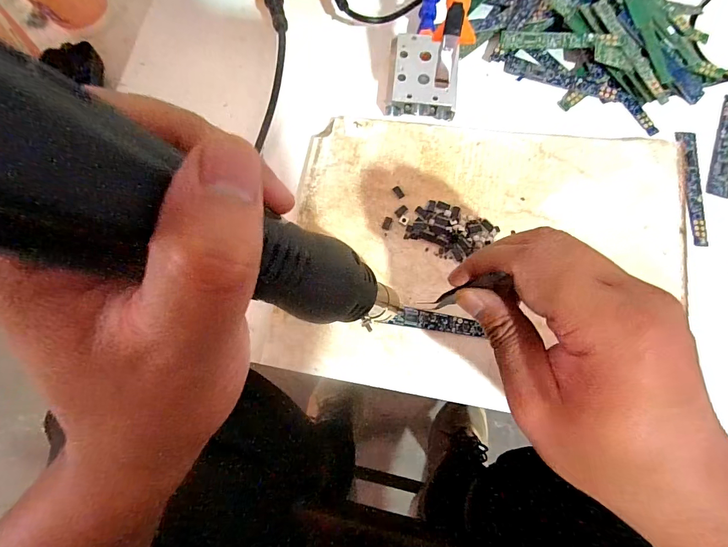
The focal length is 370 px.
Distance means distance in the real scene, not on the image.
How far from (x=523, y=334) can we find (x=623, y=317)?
0.04m

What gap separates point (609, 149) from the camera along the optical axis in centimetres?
30.4

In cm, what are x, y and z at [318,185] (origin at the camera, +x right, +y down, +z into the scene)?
(-3.6, -7.0, 29.8)

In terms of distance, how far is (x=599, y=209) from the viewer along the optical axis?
0.29 m

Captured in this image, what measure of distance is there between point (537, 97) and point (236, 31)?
27.9 centimetres

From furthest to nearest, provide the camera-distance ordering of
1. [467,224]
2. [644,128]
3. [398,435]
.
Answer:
1. [398,435]
2. [644,128]
3. [467,224]

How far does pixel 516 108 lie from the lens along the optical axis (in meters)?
0.32

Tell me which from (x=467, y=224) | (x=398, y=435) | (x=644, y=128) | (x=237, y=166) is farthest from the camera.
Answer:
(x=398, y=435)

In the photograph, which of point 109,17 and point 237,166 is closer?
point 237,166

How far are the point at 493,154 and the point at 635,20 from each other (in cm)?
17.0

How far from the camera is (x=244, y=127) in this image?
31.8cm

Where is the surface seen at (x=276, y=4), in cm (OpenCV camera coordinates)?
(-7.4, -22.7, 31.5)

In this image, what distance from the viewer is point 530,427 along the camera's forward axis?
16.1 centimetres

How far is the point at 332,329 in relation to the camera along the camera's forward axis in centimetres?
27.0

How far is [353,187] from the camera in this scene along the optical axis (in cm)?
29.8

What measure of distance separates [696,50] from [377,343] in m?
0.38

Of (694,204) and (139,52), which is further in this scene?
(139,52)

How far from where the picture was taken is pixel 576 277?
5.68 inches

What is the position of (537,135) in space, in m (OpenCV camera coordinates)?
(0.142, -0.113, 0.306)

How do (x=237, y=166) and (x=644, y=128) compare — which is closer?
(x=237, y=166)

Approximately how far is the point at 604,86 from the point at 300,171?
0.27 meters

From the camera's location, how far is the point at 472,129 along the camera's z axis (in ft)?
1.01
